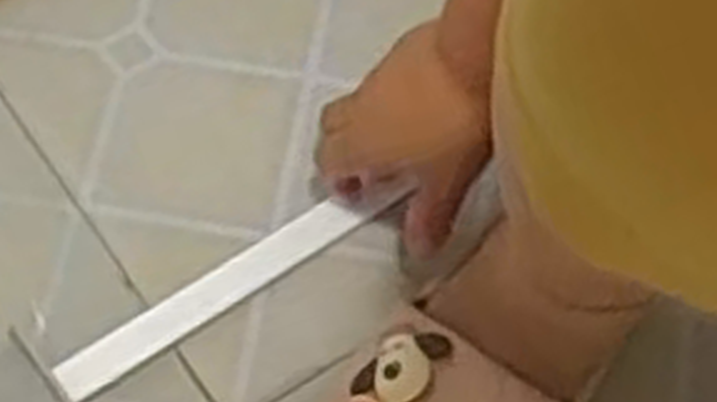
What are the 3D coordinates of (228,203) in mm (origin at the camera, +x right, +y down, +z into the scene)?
(-69, 1, 737)

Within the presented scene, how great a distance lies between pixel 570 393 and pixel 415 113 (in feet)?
0.47

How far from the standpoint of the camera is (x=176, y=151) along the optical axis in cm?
74.6

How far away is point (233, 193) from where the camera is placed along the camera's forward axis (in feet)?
2.43

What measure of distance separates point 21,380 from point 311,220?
167 mm

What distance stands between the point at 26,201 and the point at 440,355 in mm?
248

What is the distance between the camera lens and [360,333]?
69.8 centimetres

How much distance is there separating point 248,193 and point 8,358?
157mm

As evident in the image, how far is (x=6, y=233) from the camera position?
71.5cm

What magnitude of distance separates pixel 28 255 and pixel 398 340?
0.21 m

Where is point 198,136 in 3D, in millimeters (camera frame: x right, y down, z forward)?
(-86, -35, 751)

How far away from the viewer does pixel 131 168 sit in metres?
0.74

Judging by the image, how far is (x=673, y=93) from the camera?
28.4cm

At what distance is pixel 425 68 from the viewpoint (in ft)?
2.14

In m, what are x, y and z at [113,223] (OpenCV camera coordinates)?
(-0.128, 0.012, 0.725)

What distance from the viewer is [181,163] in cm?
74.3

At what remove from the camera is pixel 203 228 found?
28.72 inches
